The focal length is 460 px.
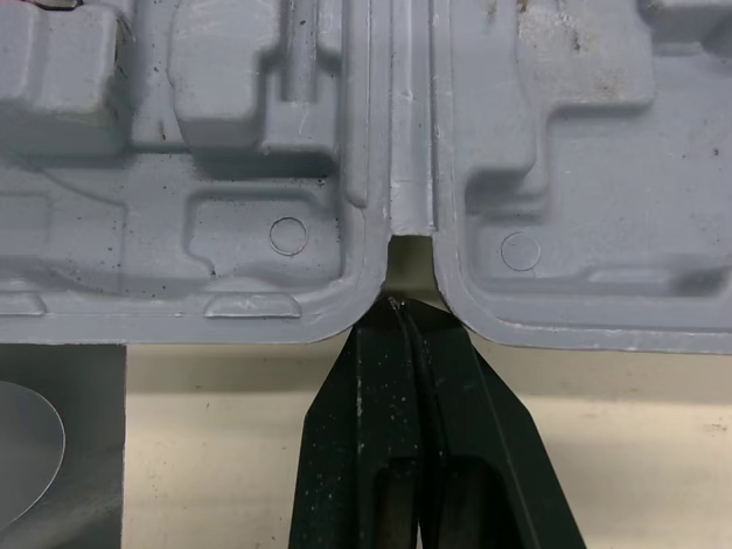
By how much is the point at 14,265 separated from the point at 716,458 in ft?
0.521

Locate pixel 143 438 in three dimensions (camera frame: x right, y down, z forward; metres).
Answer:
(-0.044, 0.032, 0.089)

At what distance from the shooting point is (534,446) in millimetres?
60

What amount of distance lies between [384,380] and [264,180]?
0.058 metres

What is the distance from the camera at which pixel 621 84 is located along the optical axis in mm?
101

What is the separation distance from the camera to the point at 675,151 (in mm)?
104

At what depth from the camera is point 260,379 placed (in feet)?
0.334

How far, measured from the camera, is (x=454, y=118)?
0.279ft

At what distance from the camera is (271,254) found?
0.327 ft

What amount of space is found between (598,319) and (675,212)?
0.138 ft

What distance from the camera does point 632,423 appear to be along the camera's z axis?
103 millimetres

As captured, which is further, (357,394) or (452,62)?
(452,62)

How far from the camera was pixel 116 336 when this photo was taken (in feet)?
0.260

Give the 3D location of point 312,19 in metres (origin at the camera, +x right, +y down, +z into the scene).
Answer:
(-0.011, -0.054, 0.095)

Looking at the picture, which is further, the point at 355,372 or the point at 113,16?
the point at 113,16

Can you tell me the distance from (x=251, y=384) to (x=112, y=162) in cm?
5.8

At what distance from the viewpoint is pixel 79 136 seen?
3.65 inches

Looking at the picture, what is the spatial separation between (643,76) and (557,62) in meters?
0.020

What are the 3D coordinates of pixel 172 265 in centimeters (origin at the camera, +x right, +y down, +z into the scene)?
(-4.2, -0.2, 9.8)

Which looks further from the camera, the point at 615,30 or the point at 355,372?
the point at 615,30

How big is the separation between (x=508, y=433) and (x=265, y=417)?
0.059 metres
